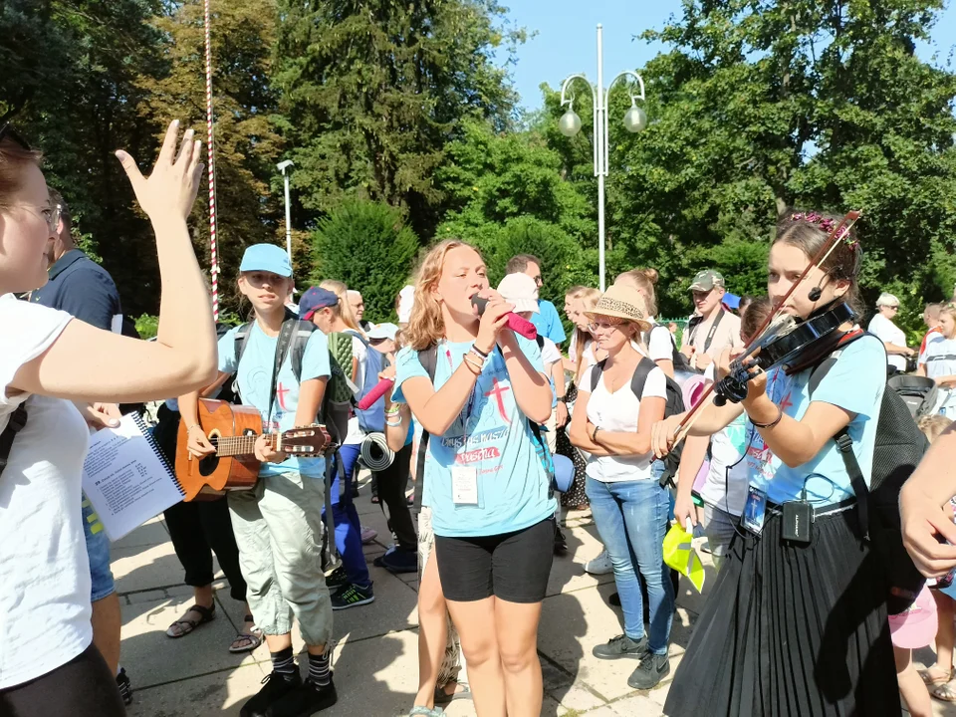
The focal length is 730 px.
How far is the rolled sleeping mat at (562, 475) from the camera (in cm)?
397.8
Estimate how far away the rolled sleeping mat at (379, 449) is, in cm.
397.3
